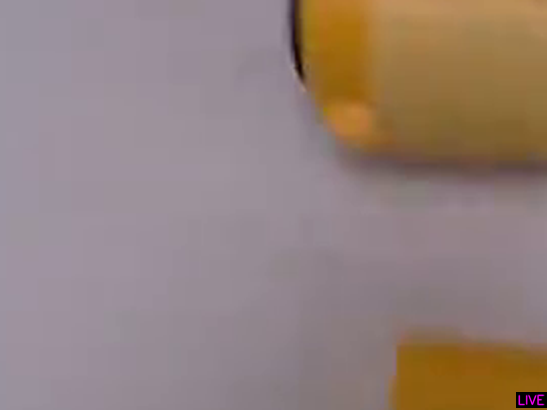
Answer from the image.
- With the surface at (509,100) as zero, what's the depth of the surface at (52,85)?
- 5.0 cm
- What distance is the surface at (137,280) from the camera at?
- 15.7 cm
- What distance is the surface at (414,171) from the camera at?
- 14.8 cm
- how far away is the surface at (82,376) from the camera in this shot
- 15.6 cm
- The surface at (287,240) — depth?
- 15.1 cm
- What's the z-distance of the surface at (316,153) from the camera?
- 15.3 cm
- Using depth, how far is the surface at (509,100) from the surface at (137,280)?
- 7.9 cm
